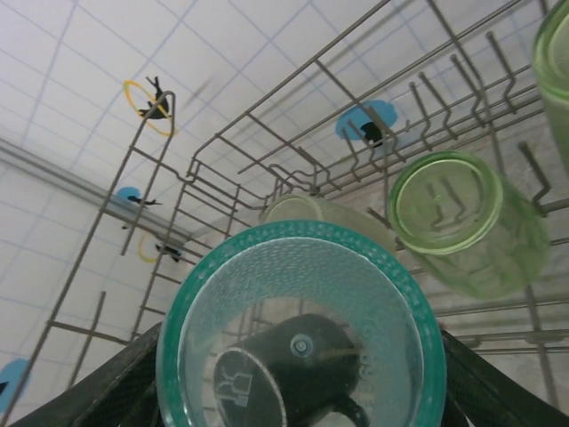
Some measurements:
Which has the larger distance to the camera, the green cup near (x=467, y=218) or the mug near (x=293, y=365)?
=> green cup
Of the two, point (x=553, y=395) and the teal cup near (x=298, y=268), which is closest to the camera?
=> teal cup near (x=298, y=268)
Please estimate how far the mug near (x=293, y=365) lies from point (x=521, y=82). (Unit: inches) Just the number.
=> 14.5
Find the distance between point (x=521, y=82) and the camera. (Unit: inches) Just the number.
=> 13.0
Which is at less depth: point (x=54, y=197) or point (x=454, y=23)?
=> point (x=454, y=23)
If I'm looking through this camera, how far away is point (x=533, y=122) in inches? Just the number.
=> 12.5
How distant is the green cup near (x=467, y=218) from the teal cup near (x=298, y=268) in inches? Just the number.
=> 5.3
